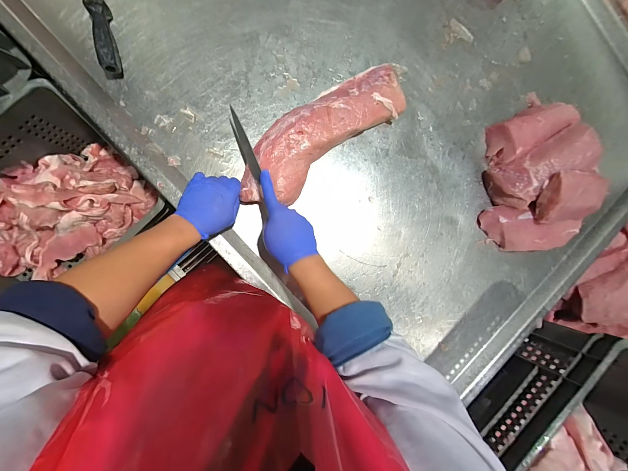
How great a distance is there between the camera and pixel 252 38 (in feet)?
1.819

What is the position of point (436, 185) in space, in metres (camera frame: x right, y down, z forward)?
(0.287, -0.118, 0.622)

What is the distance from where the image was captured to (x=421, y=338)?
61.1cm

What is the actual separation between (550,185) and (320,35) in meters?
0.592

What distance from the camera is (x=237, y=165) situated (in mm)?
538

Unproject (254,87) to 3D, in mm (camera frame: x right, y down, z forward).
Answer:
(-124, -310, 554)

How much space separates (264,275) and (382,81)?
1.533 feet

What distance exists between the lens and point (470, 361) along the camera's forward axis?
2.066 feet

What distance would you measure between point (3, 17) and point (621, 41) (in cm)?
133.4

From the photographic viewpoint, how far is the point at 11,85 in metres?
0.530

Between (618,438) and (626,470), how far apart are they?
0.062 meters

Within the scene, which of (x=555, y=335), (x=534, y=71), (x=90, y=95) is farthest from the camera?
(x=534, y=71)

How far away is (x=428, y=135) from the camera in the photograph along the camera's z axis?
0.616 meters

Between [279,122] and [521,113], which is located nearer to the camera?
[279,122]

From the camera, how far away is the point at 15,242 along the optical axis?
710 mm

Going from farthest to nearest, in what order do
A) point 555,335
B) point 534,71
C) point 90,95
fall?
point 534,71 > point 555,335 > point 90,95

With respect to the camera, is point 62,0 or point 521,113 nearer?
point 62,0

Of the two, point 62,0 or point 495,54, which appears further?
point 495,54

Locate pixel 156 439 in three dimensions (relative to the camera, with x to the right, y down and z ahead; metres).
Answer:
(-0.106, 0.138, 0.180)

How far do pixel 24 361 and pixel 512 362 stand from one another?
0.830 meters

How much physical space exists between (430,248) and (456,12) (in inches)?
22.37

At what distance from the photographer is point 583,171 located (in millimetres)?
560

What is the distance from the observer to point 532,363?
0.593 m
